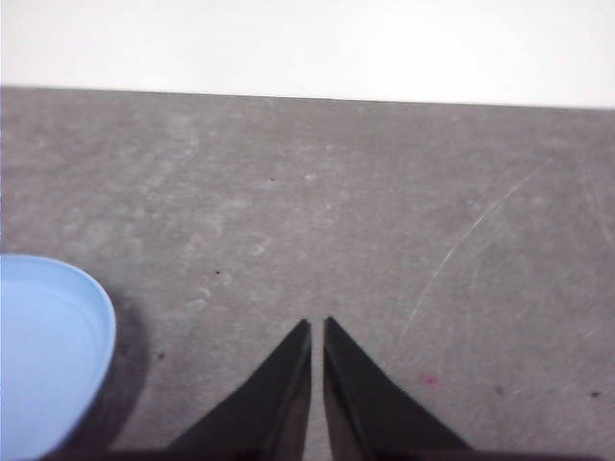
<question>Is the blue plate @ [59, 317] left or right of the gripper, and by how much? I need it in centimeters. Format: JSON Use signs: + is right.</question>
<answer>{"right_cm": -16.6}</answer>
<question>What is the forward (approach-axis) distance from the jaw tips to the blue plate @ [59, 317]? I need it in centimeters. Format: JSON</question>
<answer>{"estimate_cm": 13.8}</answer>
